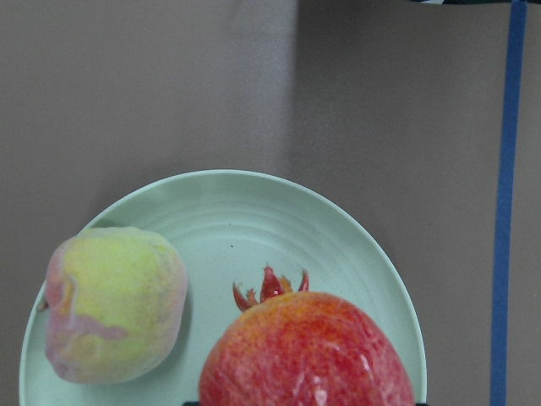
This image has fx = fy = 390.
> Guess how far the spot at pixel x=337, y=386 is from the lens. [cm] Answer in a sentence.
Measured from the camera, the spot at pixel x=337, y=386 is 14.4 cm away.
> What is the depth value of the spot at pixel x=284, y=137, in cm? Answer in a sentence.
The distance from the camera to the spot at pixel x=284, y=137 is 26.2 cm.
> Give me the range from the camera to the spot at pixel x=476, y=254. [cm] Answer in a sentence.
From the viewpoint of this photo, the spot at pixel x=476, y=254 is 25.2 cm away.
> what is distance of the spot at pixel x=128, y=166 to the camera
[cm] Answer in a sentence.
The camera is separated from the spot at pixel x=128, y=166 by 26.1 cm.
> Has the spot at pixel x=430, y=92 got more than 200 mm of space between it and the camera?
yep
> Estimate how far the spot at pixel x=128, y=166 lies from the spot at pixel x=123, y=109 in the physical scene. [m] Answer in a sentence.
From the spot at pixel x=123, y=109 to the spot at pixel x=128, y=166 it is 0.040 m.
